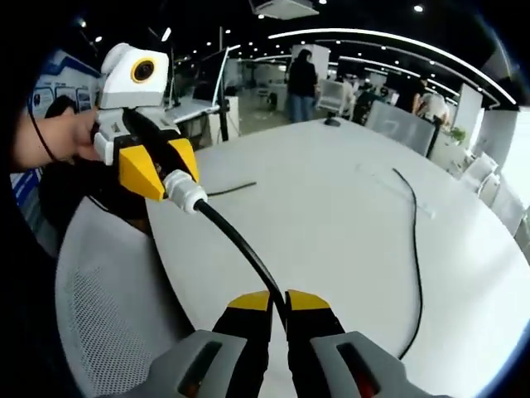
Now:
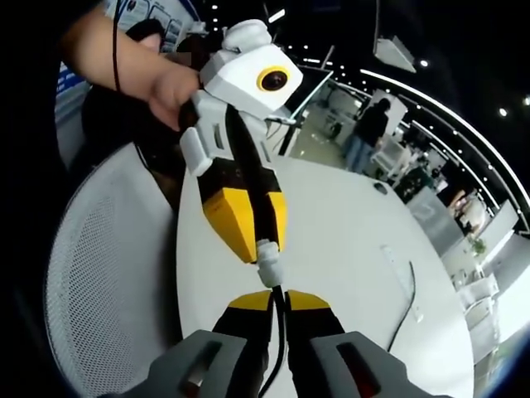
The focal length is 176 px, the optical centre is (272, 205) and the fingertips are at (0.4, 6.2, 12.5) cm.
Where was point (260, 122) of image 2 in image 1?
[156, 107]
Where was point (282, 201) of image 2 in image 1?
[186, 143]
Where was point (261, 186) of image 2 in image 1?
[160, 140]
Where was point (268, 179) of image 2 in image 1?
[168, 134]
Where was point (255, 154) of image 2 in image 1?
[153, 126]
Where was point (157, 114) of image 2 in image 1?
[86, 156]
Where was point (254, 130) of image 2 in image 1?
[151, 114]
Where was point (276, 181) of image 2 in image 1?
[177, 134]
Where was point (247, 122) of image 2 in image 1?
[143, 112]
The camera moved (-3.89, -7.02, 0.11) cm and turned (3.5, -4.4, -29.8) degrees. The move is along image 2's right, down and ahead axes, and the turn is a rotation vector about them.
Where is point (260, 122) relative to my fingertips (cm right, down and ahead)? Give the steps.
Same point in image 1: (156, 107)
Lens distortion: too large to triangulate
Estimated depth ≈ 16.4 cm
Right of the camera ≈ -1.3 cm
Down from the camera ≈ -8.5 cm
Offset = (right, down, depth) − fingertips = (-1.3, -8.5, 16.4) − (0.4, 6.2, 12.5) = (-1.7, -14.7, 3.9) cm
Would the fingertips close on that exact spot? no
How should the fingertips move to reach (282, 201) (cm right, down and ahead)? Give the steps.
Same point in image 1: (186, 143)
Lens distortion: too large to triangulate
Estimated depth ≈ 13.9 cm
Right of the camera = (x − centre x) × depth / focal length = (282 − 272) × 13.9 / 176 = 0.8 cm
Down from the camera = (y − centre y) × depth / focal length = (201 − 205) × 13.9 / 176 = -0.3 cm
Offset = (right, down, depth) − fingertips = (0.8, -0.3, 13.9) − (0.4, 6.2, 12.5) = (0.4, -6.5, 1.4) cm
Would the fingertips close on that exact spot? no
